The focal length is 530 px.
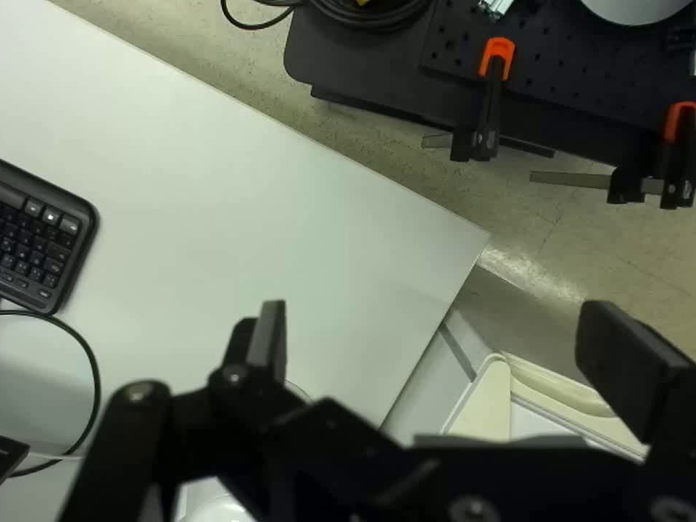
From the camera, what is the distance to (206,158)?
69.2 centimetres

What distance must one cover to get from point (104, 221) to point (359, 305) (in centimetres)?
36.3

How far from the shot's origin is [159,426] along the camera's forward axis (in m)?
0.096

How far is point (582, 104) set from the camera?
1.833 ft

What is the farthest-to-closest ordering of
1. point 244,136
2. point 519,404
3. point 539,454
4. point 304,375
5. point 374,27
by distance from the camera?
point 304,375
point 244,136
point 519,404
point 374,27
point 539,454

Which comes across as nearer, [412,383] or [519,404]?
[519,404]

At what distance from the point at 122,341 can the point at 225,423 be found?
2.295 ft

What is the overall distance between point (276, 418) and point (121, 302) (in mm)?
700

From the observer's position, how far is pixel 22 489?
0.783m

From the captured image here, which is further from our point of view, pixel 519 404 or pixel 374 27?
pixel 519 404

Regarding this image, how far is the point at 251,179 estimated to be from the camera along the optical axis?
2.297ft

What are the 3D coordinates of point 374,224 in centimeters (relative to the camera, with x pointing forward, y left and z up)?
(71.8, -3.5, 4.9)

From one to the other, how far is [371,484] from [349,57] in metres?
0.546

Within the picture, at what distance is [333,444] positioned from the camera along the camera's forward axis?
0.286 ft

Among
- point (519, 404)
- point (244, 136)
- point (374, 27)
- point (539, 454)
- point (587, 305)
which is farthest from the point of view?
point (244, 136)

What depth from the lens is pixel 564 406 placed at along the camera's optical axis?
2.013ft

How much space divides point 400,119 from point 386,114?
70 millimetres

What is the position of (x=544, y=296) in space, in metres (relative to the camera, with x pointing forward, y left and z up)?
(1.565, -0.571, -0.102)

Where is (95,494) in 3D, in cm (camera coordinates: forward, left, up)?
(8.1, 3.9, -3.6)

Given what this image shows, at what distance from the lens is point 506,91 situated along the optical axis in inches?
22.31

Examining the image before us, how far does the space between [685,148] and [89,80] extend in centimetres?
68.5

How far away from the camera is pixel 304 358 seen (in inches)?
29.60
